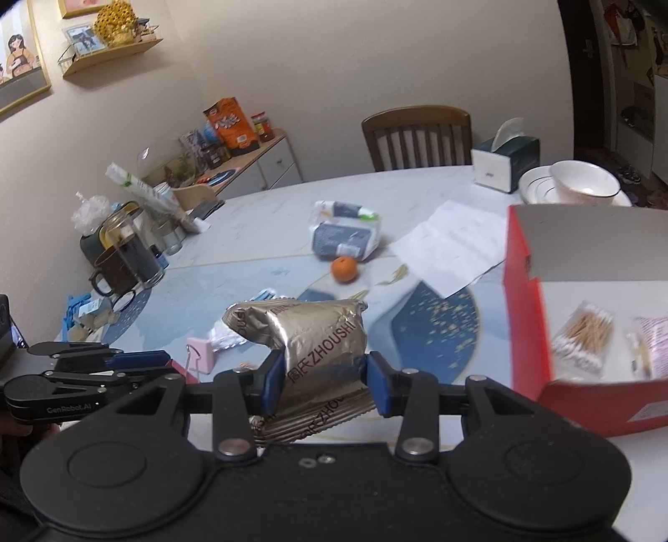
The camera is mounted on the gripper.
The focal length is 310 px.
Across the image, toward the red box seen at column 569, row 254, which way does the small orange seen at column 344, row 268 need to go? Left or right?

right

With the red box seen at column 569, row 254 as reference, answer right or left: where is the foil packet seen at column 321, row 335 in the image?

left

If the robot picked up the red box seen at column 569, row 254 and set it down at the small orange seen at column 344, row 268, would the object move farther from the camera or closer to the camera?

farther

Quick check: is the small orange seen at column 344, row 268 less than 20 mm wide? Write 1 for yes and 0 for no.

0

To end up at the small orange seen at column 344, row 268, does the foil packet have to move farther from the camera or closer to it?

farther

